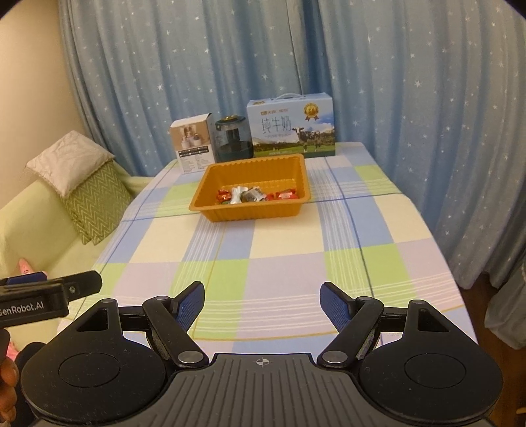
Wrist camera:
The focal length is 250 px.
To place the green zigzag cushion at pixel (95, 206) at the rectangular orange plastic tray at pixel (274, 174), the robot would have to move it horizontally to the right in the image.
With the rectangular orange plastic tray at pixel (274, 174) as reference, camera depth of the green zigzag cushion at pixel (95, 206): farther.
